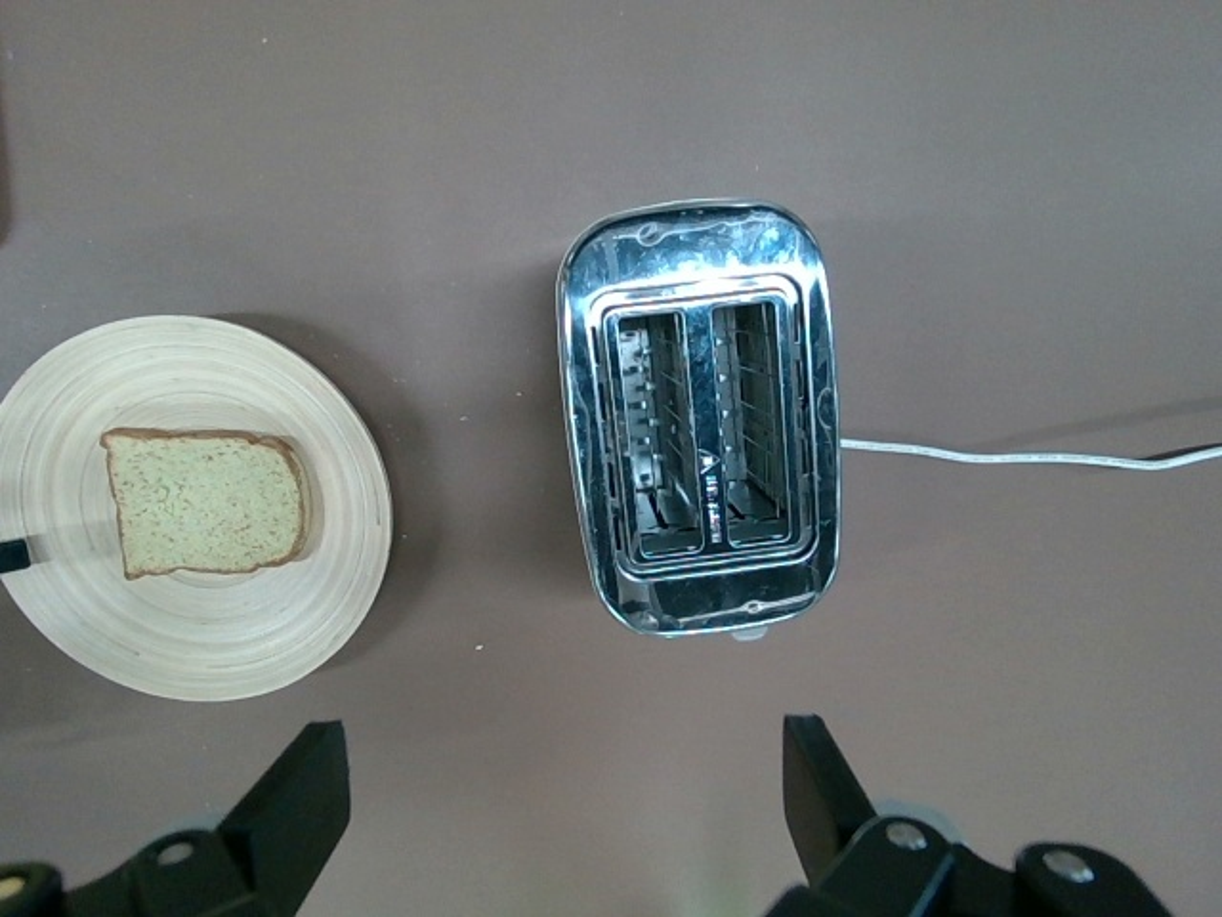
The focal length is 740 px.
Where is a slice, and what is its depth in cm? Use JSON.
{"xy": [210, 501], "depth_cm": 58.0}
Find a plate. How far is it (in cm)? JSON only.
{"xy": [184, 635], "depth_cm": 59.3}
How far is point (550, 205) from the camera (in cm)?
56.2
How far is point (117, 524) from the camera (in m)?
0.57
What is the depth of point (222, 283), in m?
0.56
